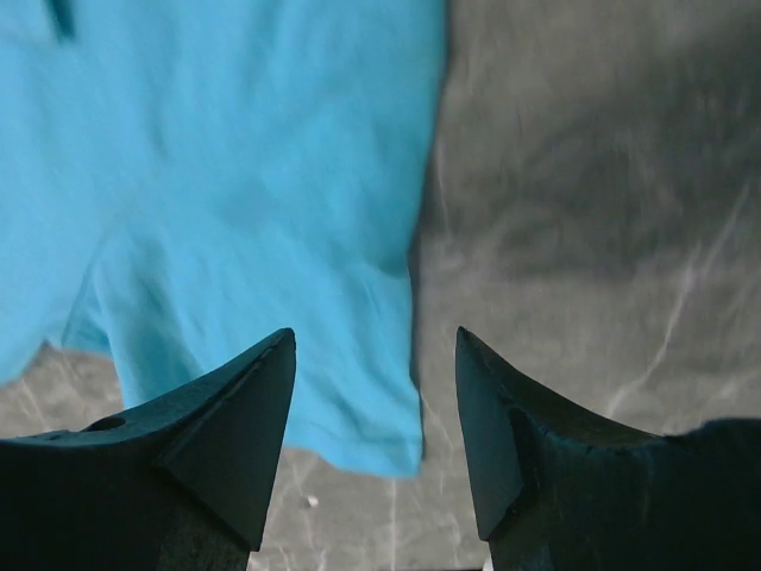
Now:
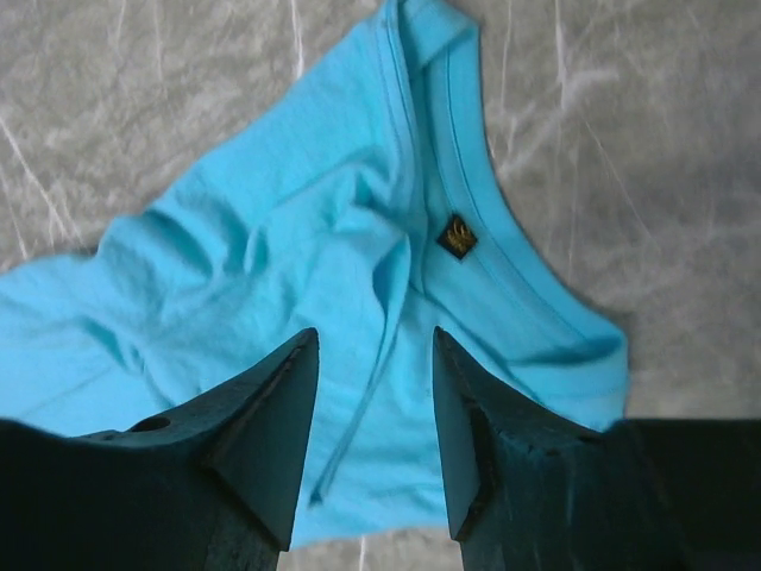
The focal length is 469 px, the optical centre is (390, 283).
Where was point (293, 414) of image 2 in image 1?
on the gripper
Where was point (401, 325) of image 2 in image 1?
out of view
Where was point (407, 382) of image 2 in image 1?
out of view
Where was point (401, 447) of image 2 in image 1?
out of view
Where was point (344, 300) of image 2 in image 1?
out of view
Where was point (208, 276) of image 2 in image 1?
out of view
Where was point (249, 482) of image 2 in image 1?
on the gripper
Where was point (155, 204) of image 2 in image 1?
out of view
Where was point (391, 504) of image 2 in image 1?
out of view
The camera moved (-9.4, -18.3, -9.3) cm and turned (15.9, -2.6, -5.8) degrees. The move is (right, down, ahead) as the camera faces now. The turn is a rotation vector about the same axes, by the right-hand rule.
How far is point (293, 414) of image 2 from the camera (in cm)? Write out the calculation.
Match in image 1: it moves with the camera, so can't triangulate
Estimated depth ≈ 11.2 cm
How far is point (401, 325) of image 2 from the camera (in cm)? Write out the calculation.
Match in image 1: out of view, so can't triangulate
Estimated depth ≈ 22.8 cm
